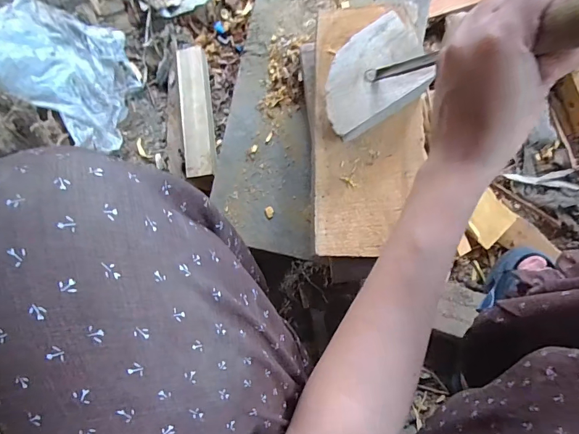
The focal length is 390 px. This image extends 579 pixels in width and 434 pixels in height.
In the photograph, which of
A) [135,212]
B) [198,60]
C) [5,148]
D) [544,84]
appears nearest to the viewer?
[135,212]

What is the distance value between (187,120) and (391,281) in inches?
17.69

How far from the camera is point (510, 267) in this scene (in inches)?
24.42

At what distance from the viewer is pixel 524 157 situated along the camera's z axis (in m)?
0.651

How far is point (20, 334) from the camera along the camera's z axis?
0.472 ft

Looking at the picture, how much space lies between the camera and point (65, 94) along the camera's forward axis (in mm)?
598

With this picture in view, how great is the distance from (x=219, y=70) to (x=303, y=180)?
0.273 meters

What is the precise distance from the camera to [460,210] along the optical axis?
266 mm

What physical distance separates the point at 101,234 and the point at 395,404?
0.219m

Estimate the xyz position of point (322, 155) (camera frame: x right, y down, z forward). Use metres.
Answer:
(0.034, -0.066, 0.430)

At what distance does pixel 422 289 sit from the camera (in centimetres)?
26.8

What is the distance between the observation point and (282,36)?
0.535 meters

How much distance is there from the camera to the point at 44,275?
142 millimetres

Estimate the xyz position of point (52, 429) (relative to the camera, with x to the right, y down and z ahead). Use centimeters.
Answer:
(-10.3, 9.3, 15.7)

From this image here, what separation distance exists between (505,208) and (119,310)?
62.6 centimetres

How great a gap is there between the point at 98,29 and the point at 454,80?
616 millimetres

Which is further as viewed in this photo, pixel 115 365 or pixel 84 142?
pixel 84 142

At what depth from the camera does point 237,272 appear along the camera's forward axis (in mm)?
227

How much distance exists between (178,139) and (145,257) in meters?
0.472

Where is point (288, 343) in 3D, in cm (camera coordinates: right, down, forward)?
(-0.1, 9.5, 28.4)

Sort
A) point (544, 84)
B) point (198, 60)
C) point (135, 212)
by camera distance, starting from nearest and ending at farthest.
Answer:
point (135, 212) → point (544, 84) → point (198, 60)

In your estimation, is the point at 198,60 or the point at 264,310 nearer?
the point at 264,310

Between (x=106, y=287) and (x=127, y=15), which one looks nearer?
(x=106, y=287)
